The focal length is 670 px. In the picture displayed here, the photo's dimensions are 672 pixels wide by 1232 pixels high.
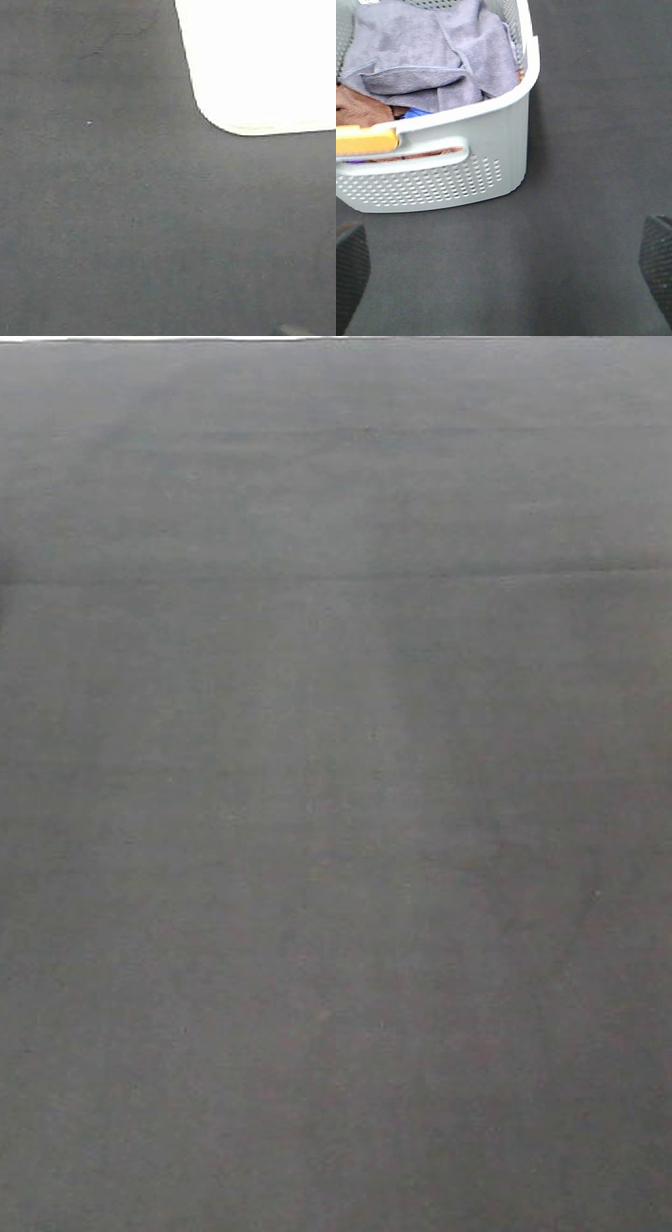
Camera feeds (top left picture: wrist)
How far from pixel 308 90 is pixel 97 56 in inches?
5.36

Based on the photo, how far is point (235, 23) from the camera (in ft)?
1.53

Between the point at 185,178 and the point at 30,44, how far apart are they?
0.15 metres

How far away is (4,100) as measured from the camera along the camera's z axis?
41.7cm

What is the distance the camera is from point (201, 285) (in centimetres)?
35.3

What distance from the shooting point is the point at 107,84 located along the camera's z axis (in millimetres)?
431

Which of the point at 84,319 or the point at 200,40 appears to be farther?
the point at 200,40

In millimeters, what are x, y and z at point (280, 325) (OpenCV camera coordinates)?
(56, 80, 343)

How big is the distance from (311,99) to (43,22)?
18.5 cm

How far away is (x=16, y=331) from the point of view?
33.0 centimetres

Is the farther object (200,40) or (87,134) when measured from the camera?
(200,40)

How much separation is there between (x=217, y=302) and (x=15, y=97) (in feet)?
0.60

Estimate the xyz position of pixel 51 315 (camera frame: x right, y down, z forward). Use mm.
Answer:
(-59, 76, 336)

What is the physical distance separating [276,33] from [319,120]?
0.258 ft

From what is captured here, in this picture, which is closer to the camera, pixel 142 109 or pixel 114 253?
pixel 114 253

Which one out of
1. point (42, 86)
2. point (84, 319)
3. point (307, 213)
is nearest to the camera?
point (84, 319)

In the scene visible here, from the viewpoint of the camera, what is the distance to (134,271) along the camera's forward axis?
0.35 metres

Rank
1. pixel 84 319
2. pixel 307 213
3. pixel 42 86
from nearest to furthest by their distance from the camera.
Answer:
pixel 84 319 < pixel 307 213 < pixel 42 86

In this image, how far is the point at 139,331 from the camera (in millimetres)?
336

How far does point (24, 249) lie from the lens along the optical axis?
1.171ft

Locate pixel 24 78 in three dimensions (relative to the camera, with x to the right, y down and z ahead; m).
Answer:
(-0.093, -0.058, 0.429)

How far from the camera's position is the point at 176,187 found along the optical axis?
388mm

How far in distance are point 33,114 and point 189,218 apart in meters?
0.12
